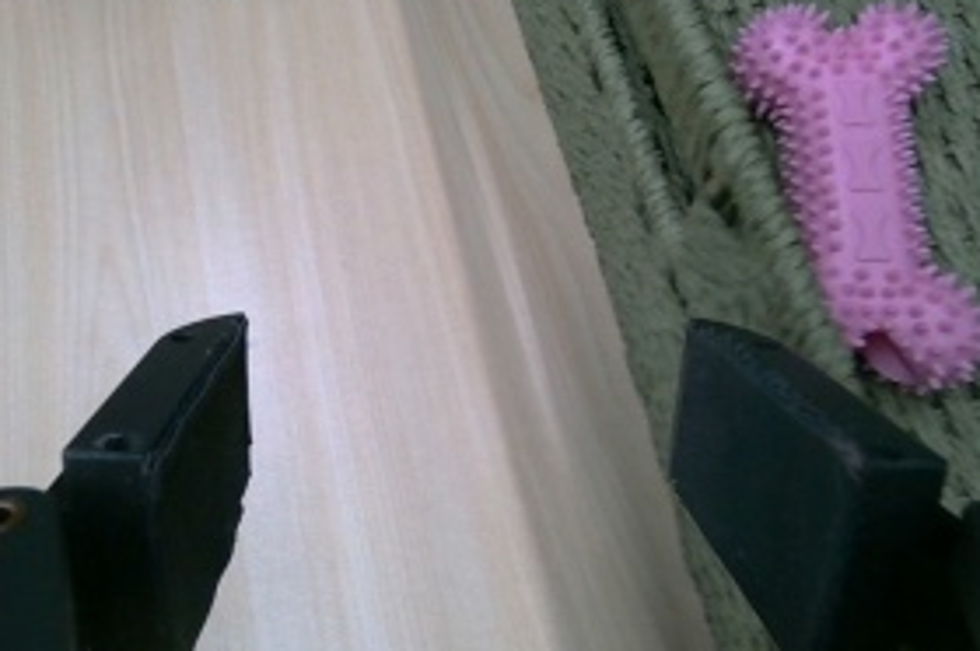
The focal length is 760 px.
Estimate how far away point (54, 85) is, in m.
0.318
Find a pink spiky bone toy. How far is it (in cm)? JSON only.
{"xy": [834, 82], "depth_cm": 21.9}
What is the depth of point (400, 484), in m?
0.237
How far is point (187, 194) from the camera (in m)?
0.287
